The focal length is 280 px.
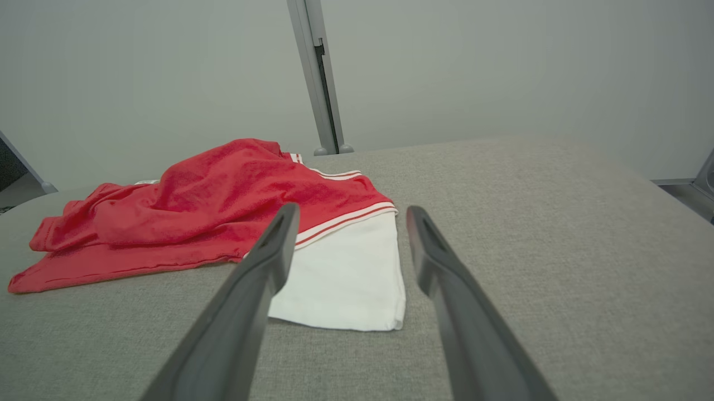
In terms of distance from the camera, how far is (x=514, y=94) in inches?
24.15

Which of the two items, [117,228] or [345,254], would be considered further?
[117,228]

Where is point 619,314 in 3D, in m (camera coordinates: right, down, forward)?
(0.182, 0.081, 0.177)

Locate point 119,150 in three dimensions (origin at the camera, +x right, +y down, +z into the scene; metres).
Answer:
(-0.690, -0.139, 0.774)

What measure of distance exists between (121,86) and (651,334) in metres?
0.998

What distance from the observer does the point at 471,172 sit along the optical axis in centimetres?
33.4

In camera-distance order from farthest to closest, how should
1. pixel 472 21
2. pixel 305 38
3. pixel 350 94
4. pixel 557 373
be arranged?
pixel 350 94 > pixel 305 38 > pixel 472 21 > pixel 557 373

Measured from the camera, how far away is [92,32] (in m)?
0.590

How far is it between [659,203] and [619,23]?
19.15 inches

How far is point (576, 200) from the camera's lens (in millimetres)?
272

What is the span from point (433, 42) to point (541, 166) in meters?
0.380

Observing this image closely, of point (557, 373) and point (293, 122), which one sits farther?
point (293, 122)

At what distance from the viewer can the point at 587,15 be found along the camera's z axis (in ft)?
1.668

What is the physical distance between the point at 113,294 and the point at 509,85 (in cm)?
75.6

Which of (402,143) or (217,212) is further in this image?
(402,143)

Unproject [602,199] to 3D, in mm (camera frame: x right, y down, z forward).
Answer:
(253, 2, 270)

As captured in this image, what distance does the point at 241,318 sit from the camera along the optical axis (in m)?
0.062

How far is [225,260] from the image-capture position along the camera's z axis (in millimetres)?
255

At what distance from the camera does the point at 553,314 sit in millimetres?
184

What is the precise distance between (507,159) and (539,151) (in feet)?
0.175

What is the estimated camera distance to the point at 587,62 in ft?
1.828

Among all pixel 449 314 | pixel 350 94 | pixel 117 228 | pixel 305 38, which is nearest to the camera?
pixel 449 314

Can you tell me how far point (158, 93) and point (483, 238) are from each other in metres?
0.800
